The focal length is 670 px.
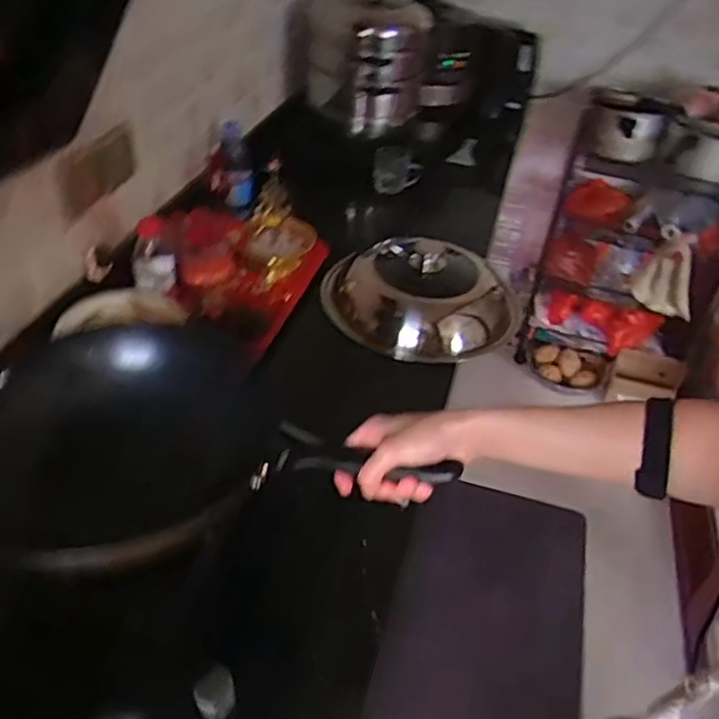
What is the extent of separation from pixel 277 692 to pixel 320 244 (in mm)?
926

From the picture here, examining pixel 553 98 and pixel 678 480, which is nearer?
pixel 678 480

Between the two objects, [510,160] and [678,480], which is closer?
[678,480]

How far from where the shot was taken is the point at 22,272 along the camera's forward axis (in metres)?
0.967

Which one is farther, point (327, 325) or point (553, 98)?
point (553, 98)

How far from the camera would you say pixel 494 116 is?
2.102 m

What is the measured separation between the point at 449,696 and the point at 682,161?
1.526m

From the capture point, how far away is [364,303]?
48.23 inches

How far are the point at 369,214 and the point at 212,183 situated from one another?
2.554 ft

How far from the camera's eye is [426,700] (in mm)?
1463

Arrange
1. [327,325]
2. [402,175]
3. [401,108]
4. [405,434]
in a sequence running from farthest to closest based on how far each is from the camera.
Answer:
1. [401,108]
2. [402,175]
3. [327,325]
4. [405,434]

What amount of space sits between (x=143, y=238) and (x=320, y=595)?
83.0 centimetres

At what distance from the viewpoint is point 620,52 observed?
2071 mm

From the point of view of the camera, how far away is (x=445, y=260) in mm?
1217

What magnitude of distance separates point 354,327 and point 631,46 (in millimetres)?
1510

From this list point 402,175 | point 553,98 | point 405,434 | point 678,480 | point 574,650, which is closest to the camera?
point 678,480

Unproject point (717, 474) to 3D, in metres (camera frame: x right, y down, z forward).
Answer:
(0.270, 0.087, 0.509)

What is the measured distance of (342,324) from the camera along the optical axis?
1208mm

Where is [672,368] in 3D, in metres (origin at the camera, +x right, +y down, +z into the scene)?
(1.078, 0.029, 2.319)

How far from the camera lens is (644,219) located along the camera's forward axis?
1.976 metres

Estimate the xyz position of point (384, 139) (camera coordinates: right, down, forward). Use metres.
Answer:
(0.064, -0.572, 1.749)

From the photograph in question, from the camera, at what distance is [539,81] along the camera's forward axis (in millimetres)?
2157

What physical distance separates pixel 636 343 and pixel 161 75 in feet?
6.028
